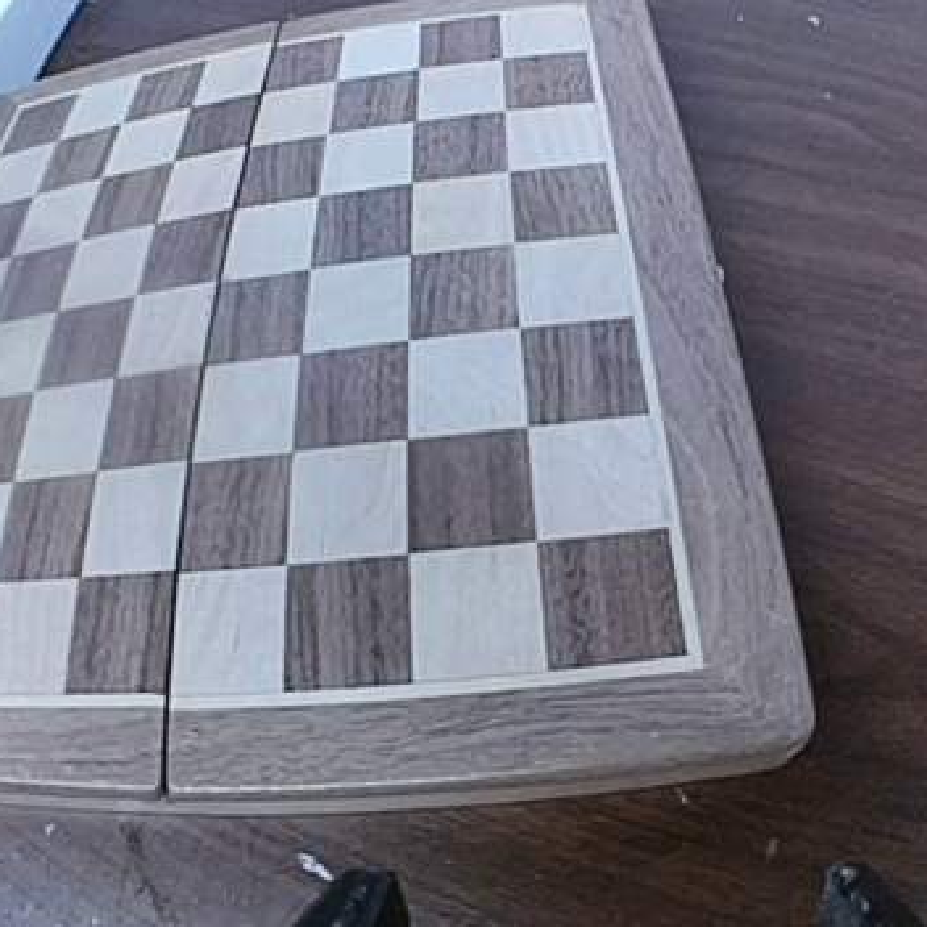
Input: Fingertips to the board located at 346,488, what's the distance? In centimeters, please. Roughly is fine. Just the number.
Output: 14
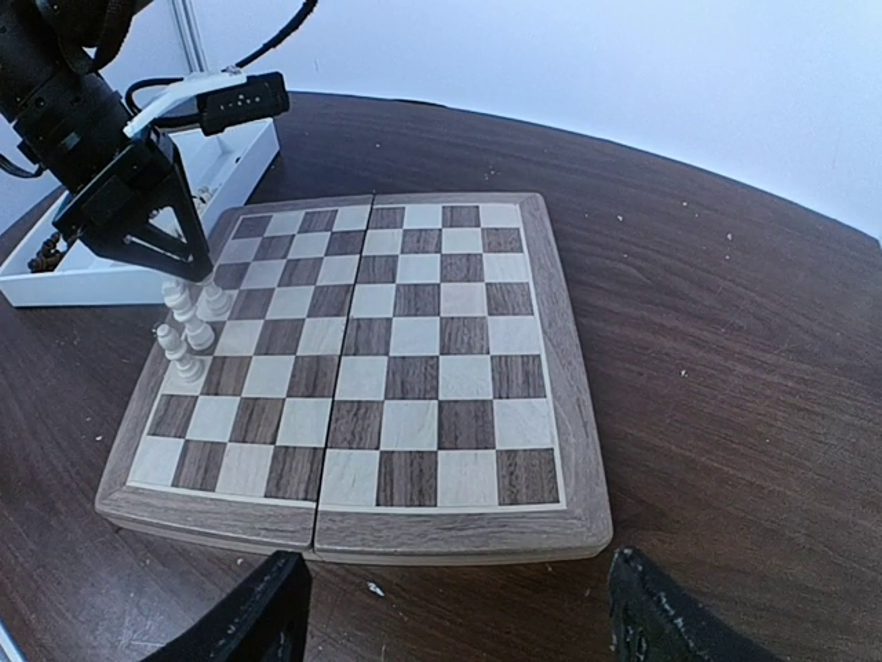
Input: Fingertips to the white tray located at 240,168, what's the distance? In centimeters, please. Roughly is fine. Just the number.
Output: 44
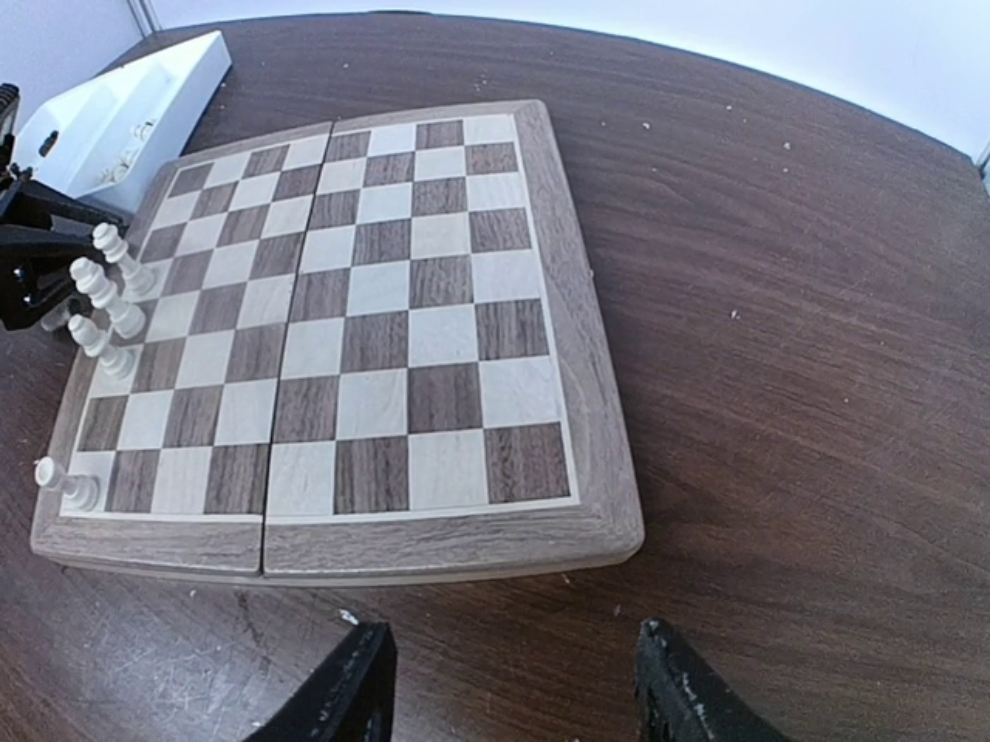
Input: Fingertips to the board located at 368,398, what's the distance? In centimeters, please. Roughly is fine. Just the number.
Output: 14
